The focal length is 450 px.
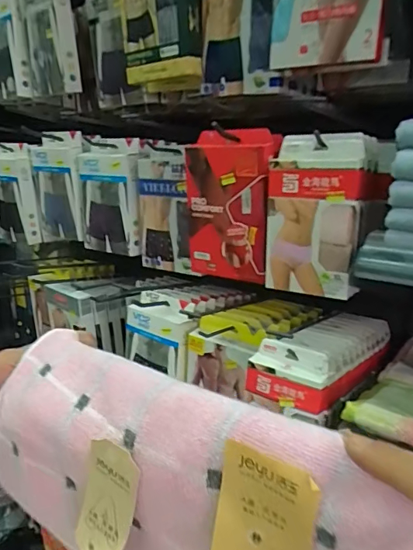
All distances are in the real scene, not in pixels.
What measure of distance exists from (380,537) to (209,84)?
0.631 m

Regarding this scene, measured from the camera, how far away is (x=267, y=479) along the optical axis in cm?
20.3

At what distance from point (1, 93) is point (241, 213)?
60.3 cm

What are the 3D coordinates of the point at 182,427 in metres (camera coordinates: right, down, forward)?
(-0.013, 0.085, 0.241)

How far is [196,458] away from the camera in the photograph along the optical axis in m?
0.228

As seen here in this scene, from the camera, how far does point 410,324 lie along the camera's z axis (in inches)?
35.45

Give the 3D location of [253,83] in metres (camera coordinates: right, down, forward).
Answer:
(0.064, -0.264, 0.645)

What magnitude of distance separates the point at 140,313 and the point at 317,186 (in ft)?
1.319

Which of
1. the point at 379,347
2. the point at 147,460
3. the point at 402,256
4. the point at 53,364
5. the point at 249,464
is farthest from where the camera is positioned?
the point at 379,347

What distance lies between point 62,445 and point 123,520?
67mm

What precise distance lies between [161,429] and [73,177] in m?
0.728

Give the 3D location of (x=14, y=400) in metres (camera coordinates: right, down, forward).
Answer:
(-0.155, 0.101, 0.347)

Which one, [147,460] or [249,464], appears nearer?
[249,464]

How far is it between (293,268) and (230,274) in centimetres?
11.0

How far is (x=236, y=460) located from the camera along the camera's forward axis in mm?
214

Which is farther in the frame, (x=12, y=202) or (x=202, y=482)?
(x=12, y=202)

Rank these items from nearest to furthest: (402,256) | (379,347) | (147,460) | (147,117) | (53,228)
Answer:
(147,460)
(402,256)
(379,347)
(147,117)
(53,228)

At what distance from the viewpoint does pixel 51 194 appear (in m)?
0.931

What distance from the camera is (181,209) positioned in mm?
750

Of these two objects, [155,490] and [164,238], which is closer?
[155,490]

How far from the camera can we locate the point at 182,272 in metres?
0.795

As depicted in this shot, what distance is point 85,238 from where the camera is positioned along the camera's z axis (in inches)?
35.72

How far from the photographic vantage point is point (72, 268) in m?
1.113
